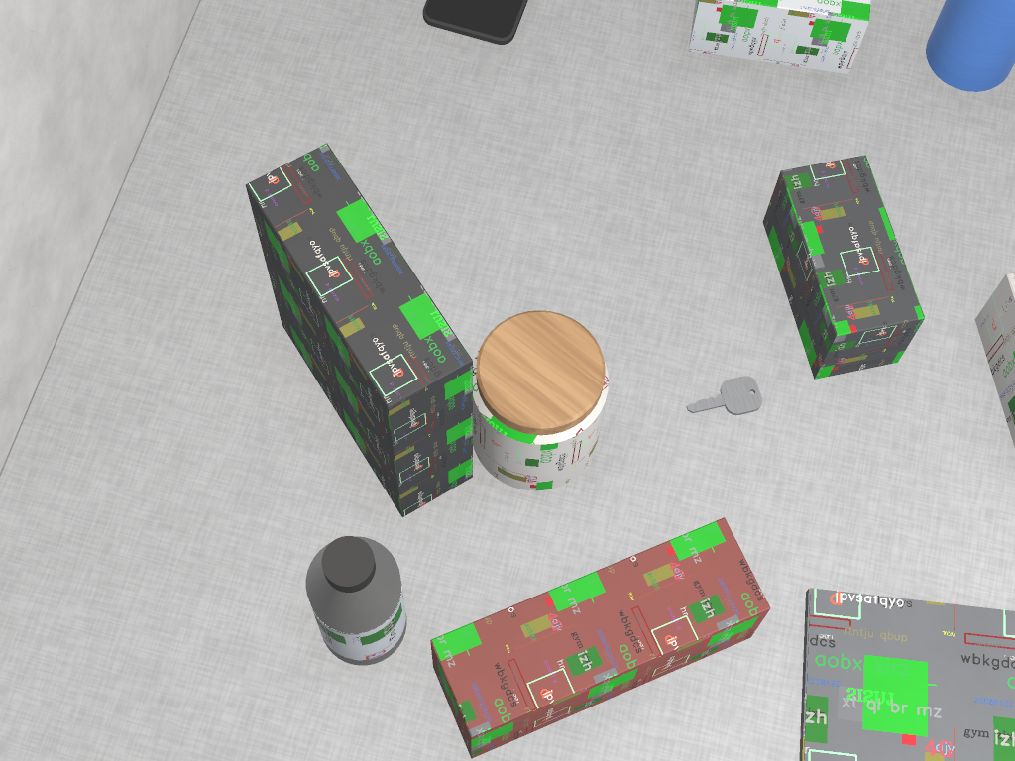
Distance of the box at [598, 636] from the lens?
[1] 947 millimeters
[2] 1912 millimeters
1
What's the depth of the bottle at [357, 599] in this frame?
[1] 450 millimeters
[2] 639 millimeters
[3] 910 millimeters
3
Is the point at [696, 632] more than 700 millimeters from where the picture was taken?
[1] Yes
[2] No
1
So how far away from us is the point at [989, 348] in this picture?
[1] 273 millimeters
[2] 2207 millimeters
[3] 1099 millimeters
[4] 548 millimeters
3
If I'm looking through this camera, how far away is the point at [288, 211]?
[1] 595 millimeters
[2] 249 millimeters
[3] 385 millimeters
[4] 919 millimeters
4
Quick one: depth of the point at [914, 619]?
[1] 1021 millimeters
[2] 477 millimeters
1
